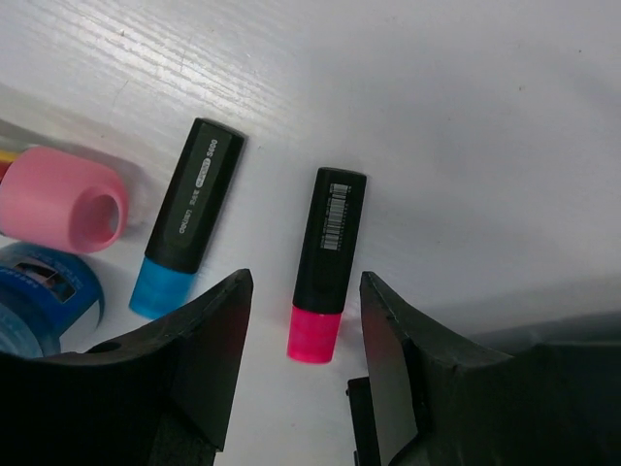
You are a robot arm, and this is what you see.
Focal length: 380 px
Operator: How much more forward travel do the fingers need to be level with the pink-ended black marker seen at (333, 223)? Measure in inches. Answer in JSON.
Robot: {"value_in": 1.5}
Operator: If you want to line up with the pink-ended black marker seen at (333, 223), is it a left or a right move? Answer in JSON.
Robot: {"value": "right"}
